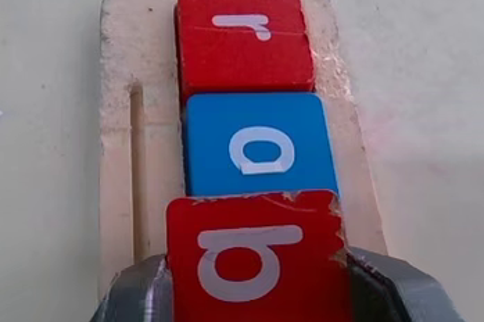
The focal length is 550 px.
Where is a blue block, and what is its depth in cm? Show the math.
Pixel: (250, 143)
Opposite edges: (184, 146), (328, 141)
Span in the image = sqrt((328 - 184)^2 + (146 - 141)^2) = 144 px
True span: about 3.2 cm
Distance = focal length * true span / span in the image = 550 * 3.2 / 144 = 12.2 cm
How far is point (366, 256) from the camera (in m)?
0.10
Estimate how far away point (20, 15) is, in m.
0.14
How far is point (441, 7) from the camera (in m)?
0.15
